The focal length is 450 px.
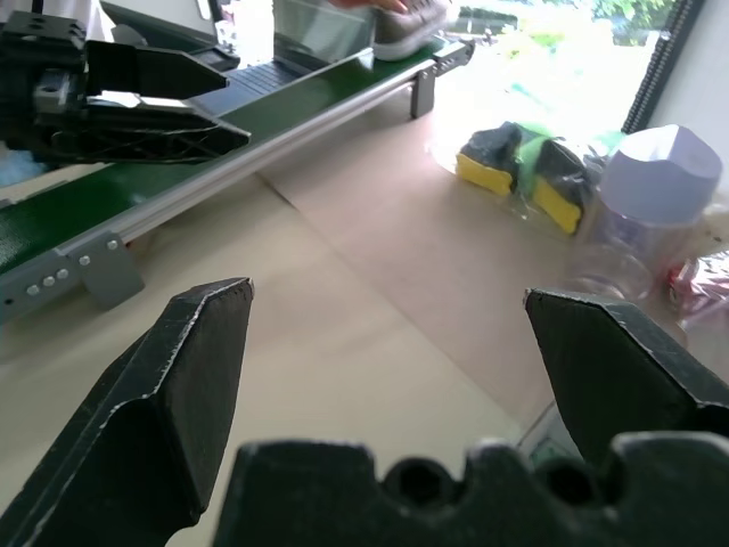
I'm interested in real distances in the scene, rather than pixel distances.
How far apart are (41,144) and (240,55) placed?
2.985 ft

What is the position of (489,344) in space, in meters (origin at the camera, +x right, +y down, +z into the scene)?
(0.098, 0.056, 0.343)

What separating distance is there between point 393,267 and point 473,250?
7.9cm

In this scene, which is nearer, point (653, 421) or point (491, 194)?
point (653, 421)

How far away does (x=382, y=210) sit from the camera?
472 millimetres

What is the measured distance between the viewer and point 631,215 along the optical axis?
275 millimetres

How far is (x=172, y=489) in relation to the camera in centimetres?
6.3

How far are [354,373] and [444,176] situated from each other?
283 mm

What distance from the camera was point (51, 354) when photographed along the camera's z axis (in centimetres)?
33.0

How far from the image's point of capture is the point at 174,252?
0.42 meters

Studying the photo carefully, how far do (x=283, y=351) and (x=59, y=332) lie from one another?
17.6 centimetres

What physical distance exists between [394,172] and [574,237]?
0.678 feet

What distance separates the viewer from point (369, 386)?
1.030ft

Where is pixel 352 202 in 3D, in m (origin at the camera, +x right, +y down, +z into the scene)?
(-0.009, -0.073, 0.483)

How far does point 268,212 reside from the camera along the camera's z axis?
1.529 feet

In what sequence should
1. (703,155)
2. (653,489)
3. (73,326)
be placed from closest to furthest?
(653,489), (703,155), (73,326)

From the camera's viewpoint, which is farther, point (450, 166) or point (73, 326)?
point (450, 166)

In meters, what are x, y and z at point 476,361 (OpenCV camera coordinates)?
(0.085, 0.067, 0.331)

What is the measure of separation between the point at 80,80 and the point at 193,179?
5.26 inches

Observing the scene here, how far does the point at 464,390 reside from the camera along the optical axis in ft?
1.03

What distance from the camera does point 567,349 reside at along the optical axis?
0.279ft

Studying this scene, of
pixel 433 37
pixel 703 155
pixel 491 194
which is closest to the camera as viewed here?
pixel 703 155

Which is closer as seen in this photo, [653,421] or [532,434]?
[653,421]
